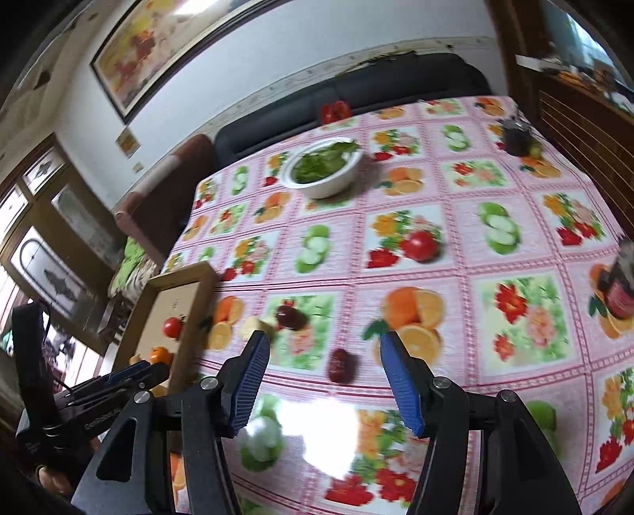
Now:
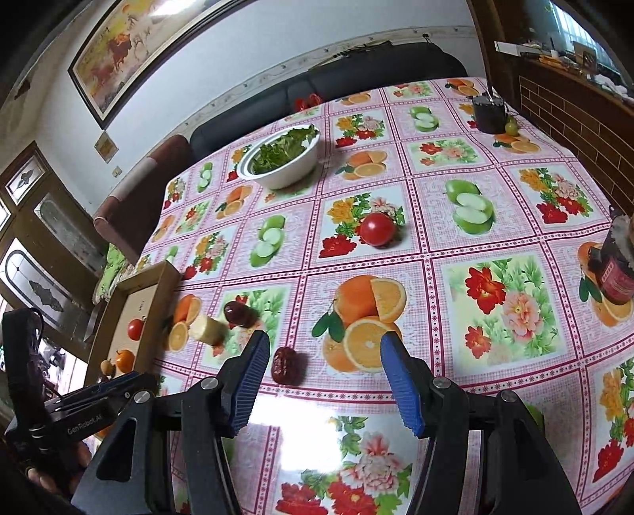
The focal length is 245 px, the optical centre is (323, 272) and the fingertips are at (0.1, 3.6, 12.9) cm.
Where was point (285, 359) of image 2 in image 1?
[342, 359]
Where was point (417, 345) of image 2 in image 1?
[454, 349]
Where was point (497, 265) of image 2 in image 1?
[521, 282]
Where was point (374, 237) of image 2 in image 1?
[417, 252]
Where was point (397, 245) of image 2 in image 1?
[436, 261]
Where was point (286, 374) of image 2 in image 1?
[342, 373]
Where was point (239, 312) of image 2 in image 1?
[291, 315]
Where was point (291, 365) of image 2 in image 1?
[345, 365]
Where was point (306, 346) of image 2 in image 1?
[357, 348]
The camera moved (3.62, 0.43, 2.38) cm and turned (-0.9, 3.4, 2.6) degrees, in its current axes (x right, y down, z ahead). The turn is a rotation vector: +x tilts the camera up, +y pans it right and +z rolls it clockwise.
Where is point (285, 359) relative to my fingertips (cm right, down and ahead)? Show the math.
Same point in image 1: (342, 359)
Lens distortion: small
Without the rotation = (342, 359) rotated by (0.9, -3.4, -2.6) degrees = (331, 354)
Disparity in x = 331 − 285 = 46 px
Pixels from centre = 331 − 323 = 8 px
Depth = (focal length × move right − pixels from centre × move ahead) ÷ disparity = (245 × 3.62 − 8 × 2.38) ÷ 46 = (886.9 − 19.04) ÷ 46 = 867.86 ÷ 46 = 18.9 cm
Right of the camera ≈ -3.1 cm
Down from the camera ≈ 7.1 cm
From the fingertips = (right, down, depth) − fingertips = (-3.1, 7.1, 18.9) − (0.1, 3.6, 12.9) = (-3.2, 3.5, 6.0) cm
If I closed now, would that point be between the fingertips? no
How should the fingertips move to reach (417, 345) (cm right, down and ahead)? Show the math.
Same point in image 1: (454, 349)
Lens distortion: too large to triangulate
Depth by eye ≈ 16.7 cm
Right of the camera ≈ 6.9 cm
Down from the camera ≈ 5.4 cm
From the fingertips = (right, down, depth) − fingertips = (6.9, 5.4, 16.7) − (0.1, 3.6, 12.9) = (6.8, 1.8, 3.8) cm
If I closed now, would that point be between the fingertips? no
